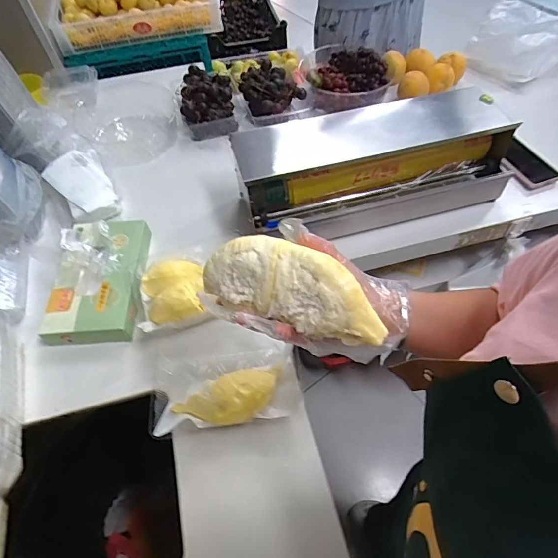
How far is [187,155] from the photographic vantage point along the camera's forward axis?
969 millimetres

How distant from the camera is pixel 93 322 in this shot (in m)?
0.650

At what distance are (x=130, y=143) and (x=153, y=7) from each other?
0.465 m

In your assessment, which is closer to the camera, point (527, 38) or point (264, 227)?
point (264, 227)

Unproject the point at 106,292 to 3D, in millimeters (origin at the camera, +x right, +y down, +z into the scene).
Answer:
(-296, 24, 688)

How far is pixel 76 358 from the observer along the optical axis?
670 millimetres

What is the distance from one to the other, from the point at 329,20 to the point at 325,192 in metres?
0.822

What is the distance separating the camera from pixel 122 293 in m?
0.688

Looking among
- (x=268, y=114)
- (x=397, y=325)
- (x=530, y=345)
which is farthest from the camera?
(x=268, y=114)

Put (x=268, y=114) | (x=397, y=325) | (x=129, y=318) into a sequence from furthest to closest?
(x=268, y=114), (x=129, y=318), (x=397, y=325)

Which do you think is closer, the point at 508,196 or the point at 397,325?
the point at 397,325

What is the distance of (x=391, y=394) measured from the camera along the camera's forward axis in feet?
4.223

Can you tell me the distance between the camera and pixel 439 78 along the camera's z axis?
40.10 inches

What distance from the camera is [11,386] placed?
0.596 meters

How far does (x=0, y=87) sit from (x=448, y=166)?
34.65 inches

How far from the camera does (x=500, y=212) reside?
792mm

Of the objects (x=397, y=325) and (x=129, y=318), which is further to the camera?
(x=129, y=318)

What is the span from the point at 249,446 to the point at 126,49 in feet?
3.685

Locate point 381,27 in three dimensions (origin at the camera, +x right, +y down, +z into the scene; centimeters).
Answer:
(31.4, -76.1, 120.6)

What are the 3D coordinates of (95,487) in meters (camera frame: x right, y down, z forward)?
(-0.494, 0.564, 1.061)

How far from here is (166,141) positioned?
3.246ft

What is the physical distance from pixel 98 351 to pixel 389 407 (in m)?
0.970

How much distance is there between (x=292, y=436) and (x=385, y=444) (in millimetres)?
872
